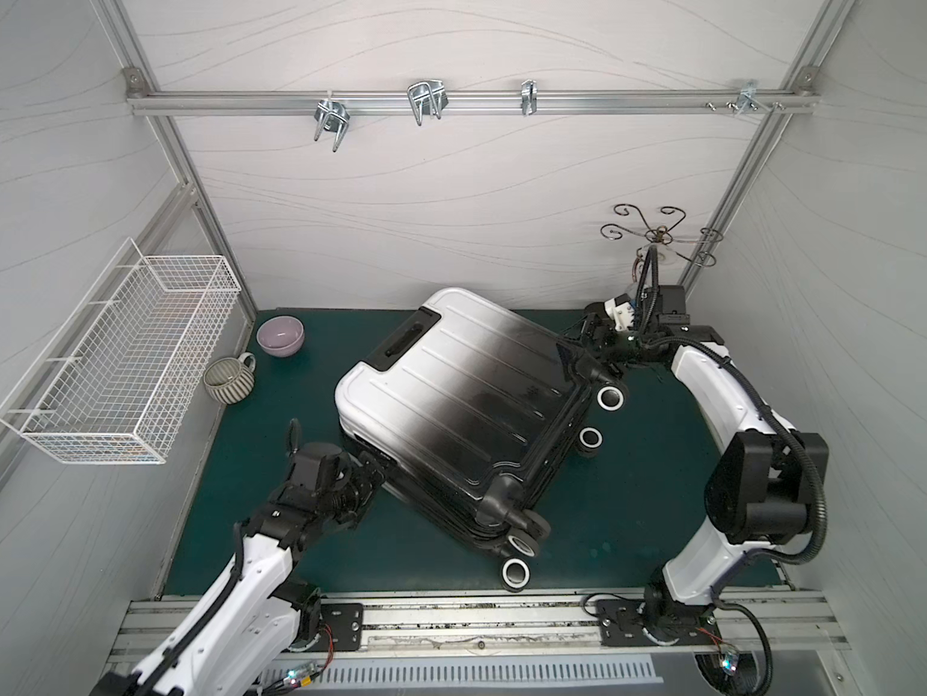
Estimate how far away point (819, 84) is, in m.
0.791
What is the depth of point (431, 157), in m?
0.941
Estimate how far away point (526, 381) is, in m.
0.813
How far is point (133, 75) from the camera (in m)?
0.777
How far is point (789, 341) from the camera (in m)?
0.849
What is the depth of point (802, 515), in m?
0.489
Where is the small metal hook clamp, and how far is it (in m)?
(529, 103), 0.796 m
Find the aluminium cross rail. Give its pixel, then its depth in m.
(139, 103), 0.784 m
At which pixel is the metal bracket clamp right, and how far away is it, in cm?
(749, 97), 78.3 cm
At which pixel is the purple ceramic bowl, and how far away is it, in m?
(280, 335), 1.142 m
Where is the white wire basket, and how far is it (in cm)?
(115, 380), 69.6 cm
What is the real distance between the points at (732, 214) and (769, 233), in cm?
11.7
